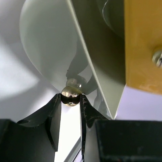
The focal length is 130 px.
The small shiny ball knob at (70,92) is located 10 millimeters from the end effector's fingertips.
